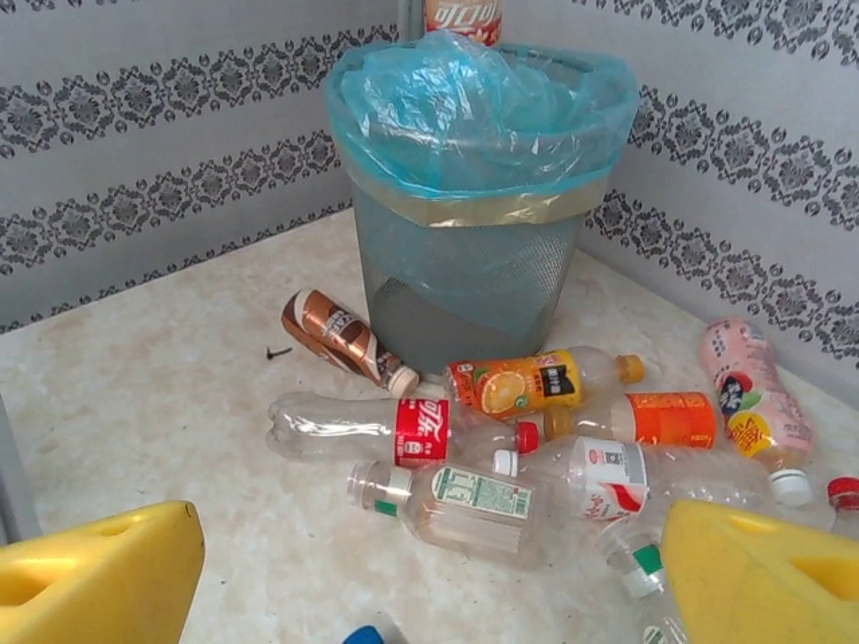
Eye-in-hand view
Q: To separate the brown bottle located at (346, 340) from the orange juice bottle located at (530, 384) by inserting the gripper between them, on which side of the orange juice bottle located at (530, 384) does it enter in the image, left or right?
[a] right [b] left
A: [b]
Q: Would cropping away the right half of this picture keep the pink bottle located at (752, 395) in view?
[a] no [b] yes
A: [a]
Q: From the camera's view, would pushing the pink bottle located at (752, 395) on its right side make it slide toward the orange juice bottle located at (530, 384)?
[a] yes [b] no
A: [a]
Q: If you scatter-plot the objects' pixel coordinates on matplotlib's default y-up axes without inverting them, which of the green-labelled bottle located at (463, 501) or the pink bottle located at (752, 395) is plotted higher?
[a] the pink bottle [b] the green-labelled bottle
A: [b]
